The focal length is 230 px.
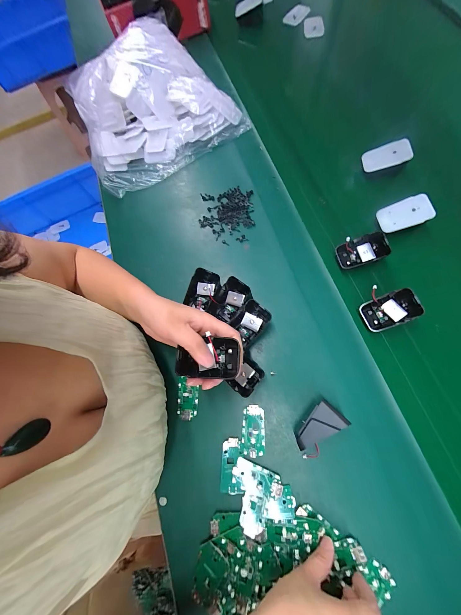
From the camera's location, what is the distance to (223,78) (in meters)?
0.615

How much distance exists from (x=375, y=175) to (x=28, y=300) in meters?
0.544

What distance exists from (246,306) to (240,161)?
1.025 ft

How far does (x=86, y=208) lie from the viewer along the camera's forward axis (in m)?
0.874

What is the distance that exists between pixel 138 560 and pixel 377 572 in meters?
0.453

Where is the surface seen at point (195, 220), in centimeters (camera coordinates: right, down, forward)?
(-6.5, -16.2, 43.1)

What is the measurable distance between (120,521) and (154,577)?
38.8cm

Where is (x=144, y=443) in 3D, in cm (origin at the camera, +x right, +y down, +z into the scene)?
(-8.3, 13.1, 22.4)

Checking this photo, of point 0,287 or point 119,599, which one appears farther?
point 119,599

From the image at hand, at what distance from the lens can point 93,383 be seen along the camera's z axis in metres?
0.219

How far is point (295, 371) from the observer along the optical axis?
345mm

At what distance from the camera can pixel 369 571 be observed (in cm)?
26.3

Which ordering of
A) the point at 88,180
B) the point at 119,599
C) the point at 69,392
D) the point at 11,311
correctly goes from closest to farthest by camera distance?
the point at 11,311 → the point at 69,392 → the point at 119,599 → the point at 88,180

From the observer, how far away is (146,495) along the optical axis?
0.242 meters

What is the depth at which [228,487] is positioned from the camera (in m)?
0.301

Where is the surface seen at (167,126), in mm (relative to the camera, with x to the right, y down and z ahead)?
(-130, -372, 478)

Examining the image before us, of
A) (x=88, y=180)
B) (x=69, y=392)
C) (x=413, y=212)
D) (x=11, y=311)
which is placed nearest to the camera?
(x=11, y=311)

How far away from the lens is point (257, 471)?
0.304 meters

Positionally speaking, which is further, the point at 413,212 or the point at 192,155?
the point at 192,155

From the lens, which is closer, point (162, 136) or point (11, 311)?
point (11, 311)

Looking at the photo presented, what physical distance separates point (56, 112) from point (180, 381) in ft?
6.777

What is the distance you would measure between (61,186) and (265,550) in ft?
3.678

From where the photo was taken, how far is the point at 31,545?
142mm
